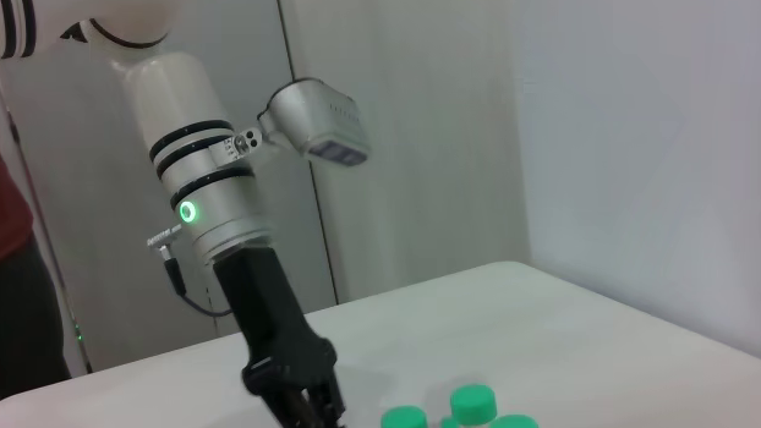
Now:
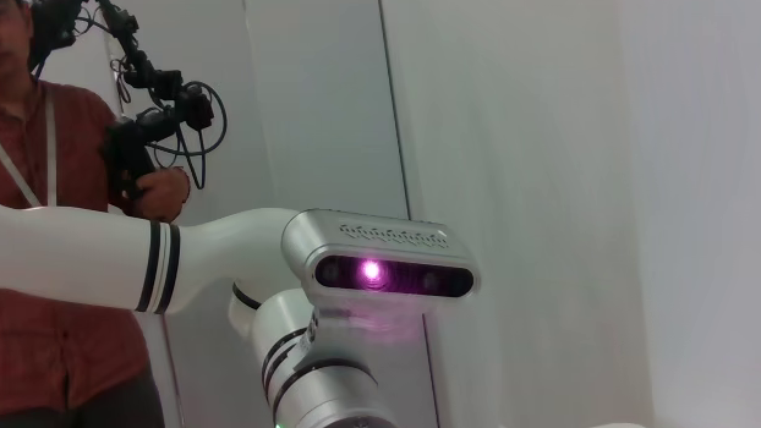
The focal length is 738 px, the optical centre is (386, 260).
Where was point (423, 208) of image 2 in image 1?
[307, 75]
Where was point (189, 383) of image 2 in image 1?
[73, 270]
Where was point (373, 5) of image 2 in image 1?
out of view
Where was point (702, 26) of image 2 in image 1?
out of view
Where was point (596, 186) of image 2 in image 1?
[474, 32]
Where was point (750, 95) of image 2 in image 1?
out of view
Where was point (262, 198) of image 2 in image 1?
hidden
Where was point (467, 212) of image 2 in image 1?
[351, 74]
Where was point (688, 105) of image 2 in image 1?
out of view
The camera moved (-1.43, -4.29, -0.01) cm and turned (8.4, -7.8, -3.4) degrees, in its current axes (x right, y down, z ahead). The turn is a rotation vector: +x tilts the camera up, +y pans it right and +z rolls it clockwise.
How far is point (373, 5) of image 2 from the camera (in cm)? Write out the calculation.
Same point in image 1: out of view, so can't triangulate
Estimated depth: about 148.9 cm
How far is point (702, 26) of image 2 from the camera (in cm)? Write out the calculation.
Same point in image 1: out of view, so can't triangulate
Estimated depth: about 65.9 cm
